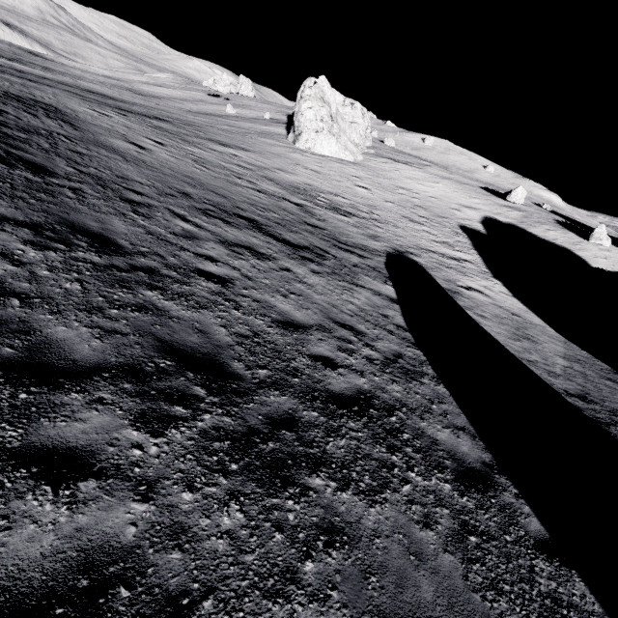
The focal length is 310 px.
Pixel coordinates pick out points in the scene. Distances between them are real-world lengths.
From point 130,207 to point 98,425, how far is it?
731 cm

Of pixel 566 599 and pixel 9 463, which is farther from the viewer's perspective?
pixel 566 599

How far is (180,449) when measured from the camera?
3.17 metres

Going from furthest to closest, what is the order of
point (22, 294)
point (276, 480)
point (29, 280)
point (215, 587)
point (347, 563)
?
point (29, 280) → point (22, 294) → point (276, 480) → point (347, 563) → point (215, 587)

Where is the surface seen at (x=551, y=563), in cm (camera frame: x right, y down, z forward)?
(301, 316, 383)

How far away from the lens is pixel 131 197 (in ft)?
29.9

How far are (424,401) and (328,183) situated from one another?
22379 millimetres

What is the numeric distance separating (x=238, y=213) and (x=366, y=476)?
1076 cm

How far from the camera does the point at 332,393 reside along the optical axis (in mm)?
5191

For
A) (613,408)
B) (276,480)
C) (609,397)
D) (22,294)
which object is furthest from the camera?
(609,397)

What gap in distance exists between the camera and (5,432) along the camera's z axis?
263 centimetres

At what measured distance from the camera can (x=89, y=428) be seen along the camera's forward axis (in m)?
2.96

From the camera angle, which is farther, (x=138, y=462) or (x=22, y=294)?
(x=22, y=294)

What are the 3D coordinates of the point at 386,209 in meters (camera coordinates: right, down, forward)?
(6.17, -7.93, 24.52)

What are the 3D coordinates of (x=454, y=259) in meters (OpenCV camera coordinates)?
(9.48, -3.24, 20.16)

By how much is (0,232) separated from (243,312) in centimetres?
413

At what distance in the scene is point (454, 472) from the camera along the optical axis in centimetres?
461

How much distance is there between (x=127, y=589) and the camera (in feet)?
6.91

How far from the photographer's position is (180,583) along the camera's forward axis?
2244mm

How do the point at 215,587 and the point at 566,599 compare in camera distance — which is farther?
the point at 566,599

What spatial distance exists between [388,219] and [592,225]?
32258 mm

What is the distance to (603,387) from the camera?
1093 centimetres

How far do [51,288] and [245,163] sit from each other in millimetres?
19571
